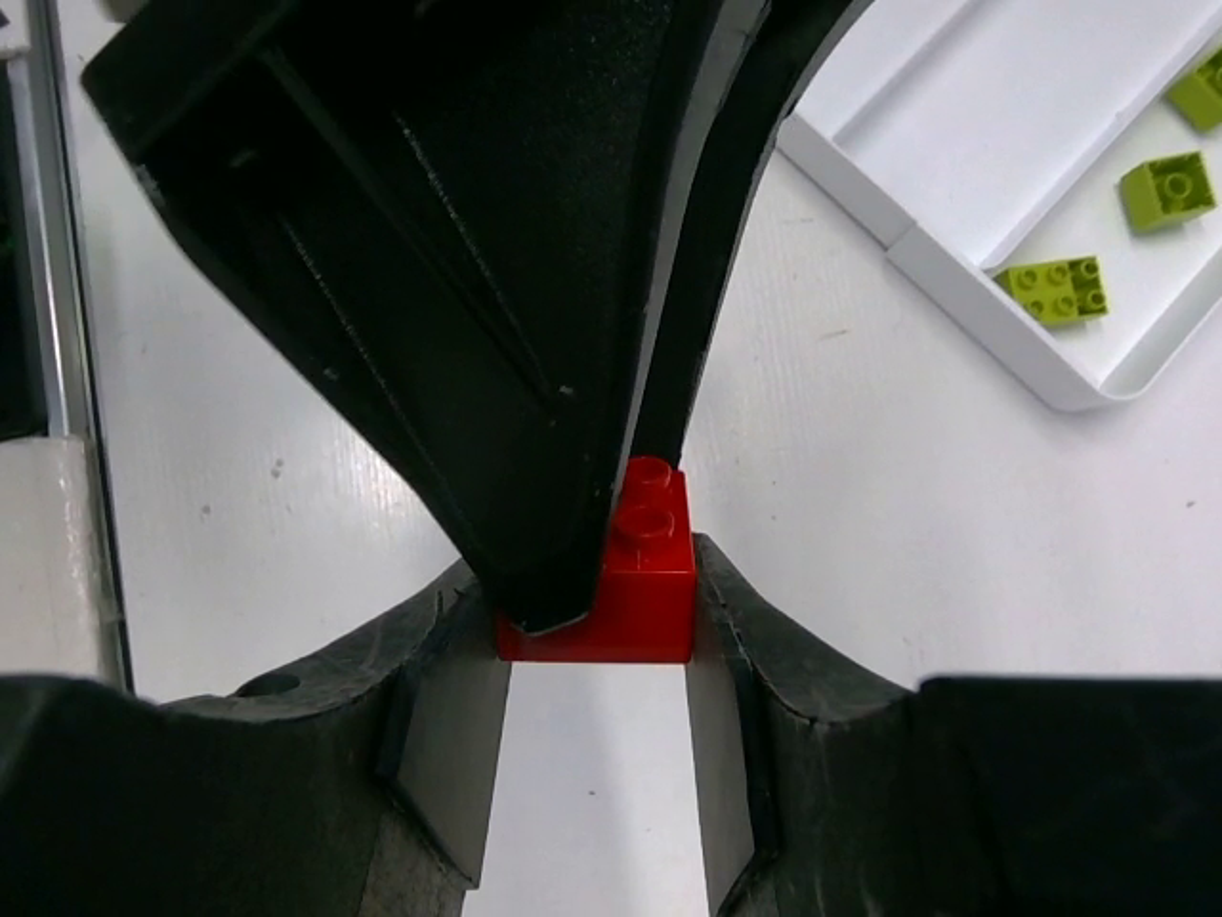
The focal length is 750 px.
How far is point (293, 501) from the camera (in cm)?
37.7
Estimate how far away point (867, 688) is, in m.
0.074
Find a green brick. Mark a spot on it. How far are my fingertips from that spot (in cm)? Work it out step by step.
Where the fingertips would meet: pixel (599, 548), depth ≈ 14.9 cm
Green brick: pixel (1165, 191), depth ≈ 38.4 cm
Forward = object depth - fingertip depth = 38.4 - 14.9 = 23.5 cm
Right of the fingertips ≈ 28.5 cm
Down from the fingertips ≈ -15.4 cm
Straight-line distance = sqrt(forward^2 + right^2 + down^2) = sqrt(23.5^2 + 28.5^2 + (-15.4)^2) = 40.0 cm
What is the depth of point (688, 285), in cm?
13.4
